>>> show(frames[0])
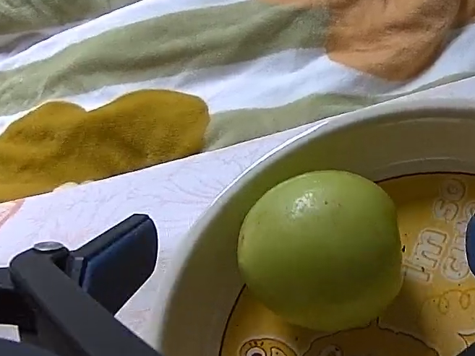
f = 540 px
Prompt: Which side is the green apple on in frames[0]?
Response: right

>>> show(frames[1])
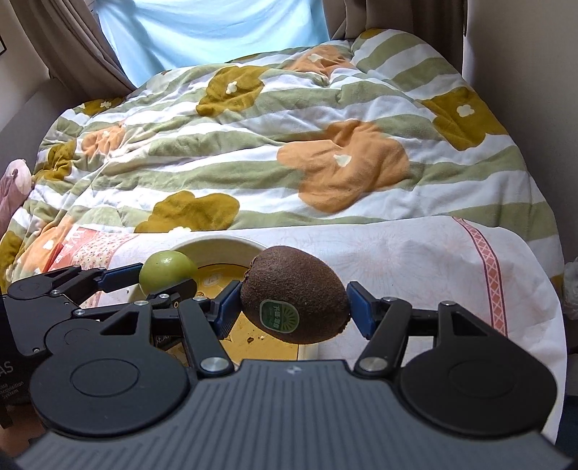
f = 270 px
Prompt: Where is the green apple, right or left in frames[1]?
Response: left

